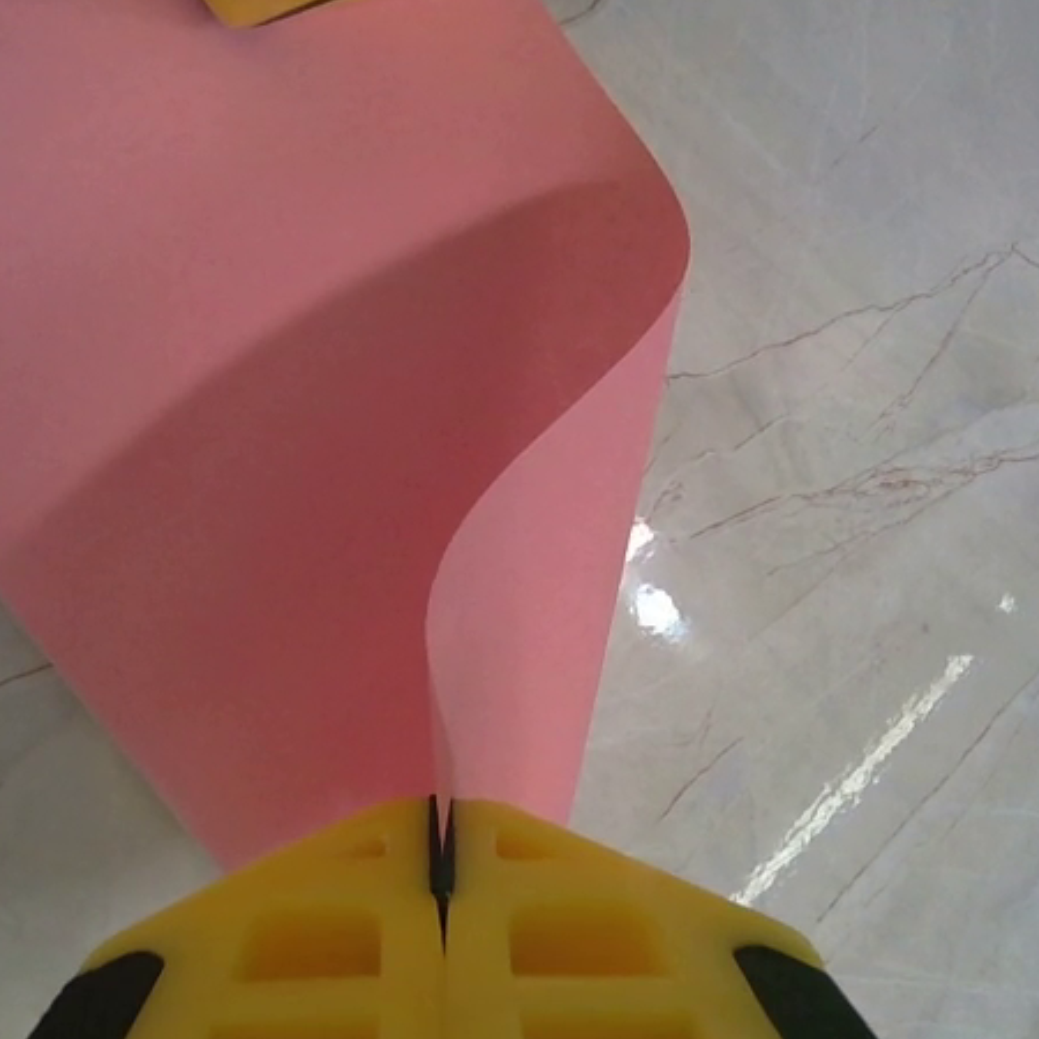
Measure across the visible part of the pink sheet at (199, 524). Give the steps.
True span ≈ 9.9 cm
Endpoints: (199, 3), (199, 834)
Span in the image = 834 - 3 = 831 px
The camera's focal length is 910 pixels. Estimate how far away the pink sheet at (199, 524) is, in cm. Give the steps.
Depth = focal length * true span / span in the image = 910 * 9.9 / 831 = 10.8 cm
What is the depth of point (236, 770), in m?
0.112
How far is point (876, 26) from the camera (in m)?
0.145
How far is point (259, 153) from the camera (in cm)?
10.9
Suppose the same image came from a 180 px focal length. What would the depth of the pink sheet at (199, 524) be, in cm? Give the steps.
Depth = focal length * true span / span in the image = 180 * 9.9 / 831 = 2.1 cm
